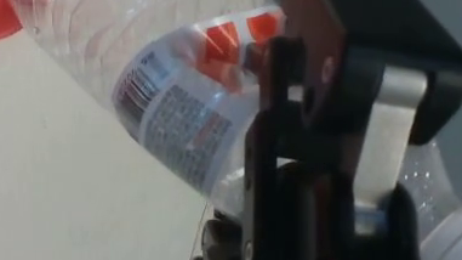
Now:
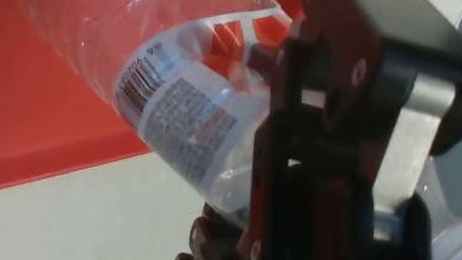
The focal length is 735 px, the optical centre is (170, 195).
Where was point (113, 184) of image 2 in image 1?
out of view
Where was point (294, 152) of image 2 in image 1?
moved
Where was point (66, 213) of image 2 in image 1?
out of view
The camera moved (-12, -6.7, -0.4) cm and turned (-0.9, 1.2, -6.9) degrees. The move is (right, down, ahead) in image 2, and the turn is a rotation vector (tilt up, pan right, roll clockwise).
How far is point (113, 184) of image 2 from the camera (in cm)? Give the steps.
In image 1: out of view, so can't triangulate
Depth ~ 47.0 cm
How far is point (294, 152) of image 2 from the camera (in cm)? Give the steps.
In image 1: it moved, so can't triangulate
Depth ~ 17.0 cm
